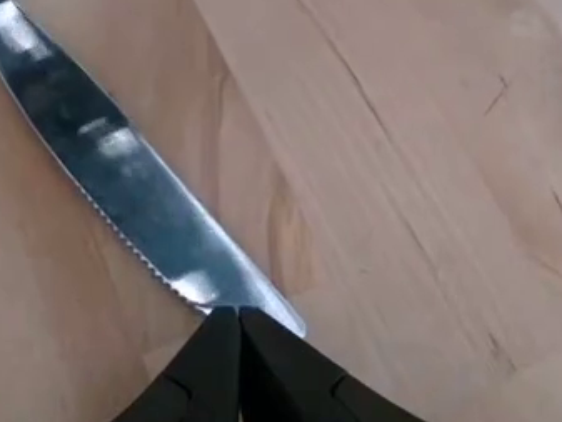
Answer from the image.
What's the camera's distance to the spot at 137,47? 5.2 in.
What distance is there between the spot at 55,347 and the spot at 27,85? 2.4 in.
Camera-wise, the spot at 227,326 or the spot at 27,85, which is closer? The spot at 227,326.
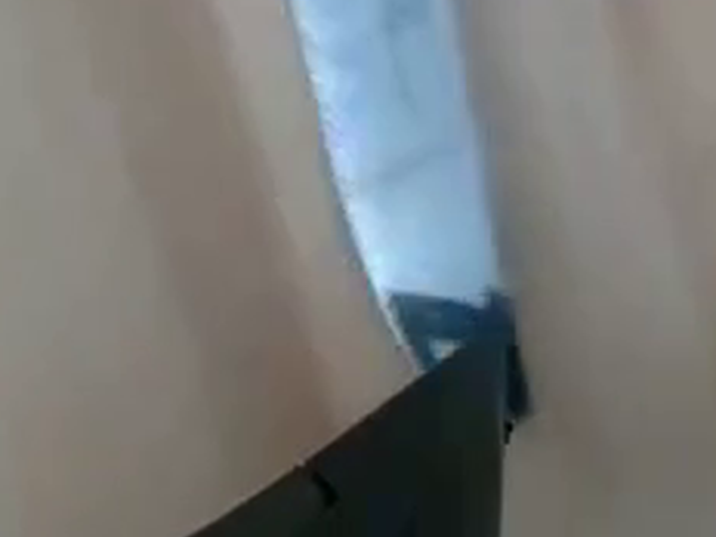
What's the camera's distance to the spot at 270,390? 4.9 in.
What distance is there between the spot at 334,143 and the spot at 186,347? 1.2 in.
